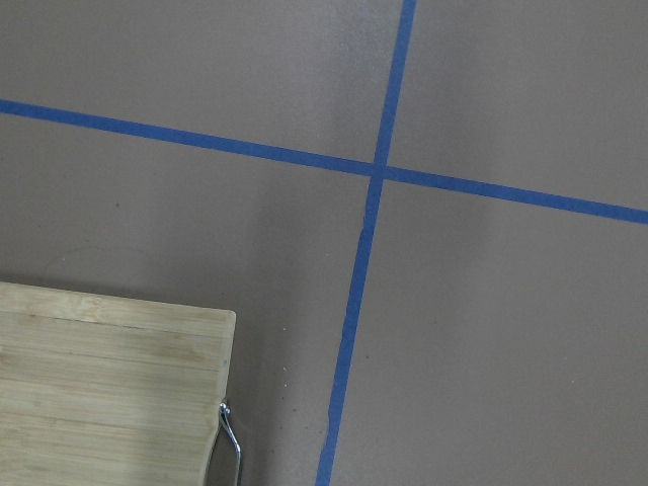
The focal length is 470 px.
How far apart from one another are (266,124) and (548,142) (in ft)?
0.720

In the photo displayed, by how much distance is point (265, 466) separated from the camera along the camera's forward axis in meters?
0.339

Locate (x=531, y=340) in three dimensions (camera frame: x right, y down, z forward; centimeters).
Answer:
(15.5, 7.5, 35.1)

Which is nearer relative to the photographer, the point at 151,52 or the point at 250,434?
the point at 250,434

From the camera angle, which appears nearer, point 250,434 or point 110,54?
point 250,434

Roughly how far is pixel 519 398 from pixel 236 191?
263mm

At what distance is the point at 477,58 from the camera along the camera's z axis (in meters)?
0.369

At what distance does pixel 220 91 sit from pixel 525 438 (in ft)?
1.146

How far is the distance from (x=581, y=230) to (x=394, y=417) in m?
0.202

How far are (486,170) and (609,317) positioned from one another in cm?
14.5

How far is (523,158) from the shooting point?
0.362 metres

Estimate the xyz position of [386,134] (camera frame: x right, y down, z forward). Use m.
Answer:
(0.048, -0.083, 0.362)

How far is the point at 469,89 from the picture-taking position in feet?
1.202

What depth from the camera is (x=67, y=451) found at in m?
0.322

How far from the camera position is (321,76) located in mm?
365

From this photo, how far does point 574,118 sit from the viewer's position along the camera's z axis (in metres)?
0.366

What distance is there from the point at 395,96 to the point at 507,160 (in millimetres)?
100

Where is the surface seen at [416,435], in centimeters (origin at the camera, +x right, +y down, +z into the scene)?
(6.8, 14.3, 34.4)

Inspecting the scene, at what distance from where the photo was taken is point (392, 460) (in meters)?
0.342

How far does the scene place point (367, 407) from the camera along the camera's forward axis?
1.131ft
